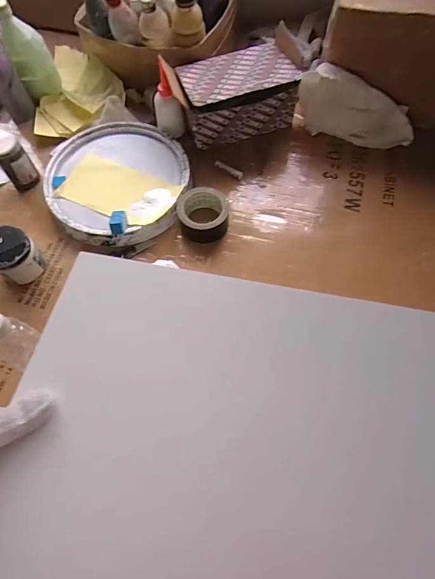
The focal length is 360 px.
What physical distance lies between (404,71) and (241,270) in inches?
21.44

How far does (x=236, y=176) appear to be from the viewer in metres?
0.78

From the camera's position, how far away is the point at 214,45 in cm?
81.5

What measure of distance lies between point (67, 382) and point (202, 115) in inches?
24.69

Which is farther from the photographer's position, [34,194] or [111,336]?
[34,194]

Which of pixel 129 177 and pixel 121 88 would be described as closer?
pixel 129 177

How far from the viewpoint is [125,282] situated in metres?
0.33

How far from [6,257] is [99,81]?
53.0 centimetres

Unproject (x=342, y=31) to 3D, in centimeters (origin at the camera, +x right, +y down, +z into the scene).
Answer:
(23.9, -49.6, 68.2)

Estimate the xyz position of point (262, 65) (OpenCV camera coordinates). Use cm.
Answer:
(9.4, -47.2, 74.9)

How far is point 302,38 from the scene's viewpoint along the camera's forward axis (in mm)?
914

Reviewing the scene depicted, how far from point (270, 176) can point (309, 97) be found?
196 mm

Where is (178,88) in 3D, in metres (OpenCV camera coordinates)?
(-0.077, -0.399, 0.703)

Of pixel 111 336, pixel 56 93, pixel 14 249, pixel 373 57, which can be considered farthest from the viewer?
pixel 56 93

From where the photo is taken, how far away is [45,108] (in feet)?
2.78

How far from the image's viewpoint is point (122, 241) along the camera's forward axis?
70.2 cm

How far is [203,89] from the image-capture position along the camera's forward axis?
0.71 meters

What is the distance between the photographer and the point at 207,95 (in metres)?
0.70

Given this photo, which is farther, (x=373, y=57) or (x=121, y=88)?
(x=121, y=88)

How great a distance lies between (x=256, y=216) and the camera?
74.6 centimetres

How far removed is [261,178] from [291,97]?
0.595 feet

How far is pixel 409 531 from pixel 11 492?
46.4cm

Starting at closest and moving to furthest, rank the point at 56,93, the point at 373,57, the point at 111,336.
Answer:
the point at 111,336, the point at 373,57, the point at 56,93
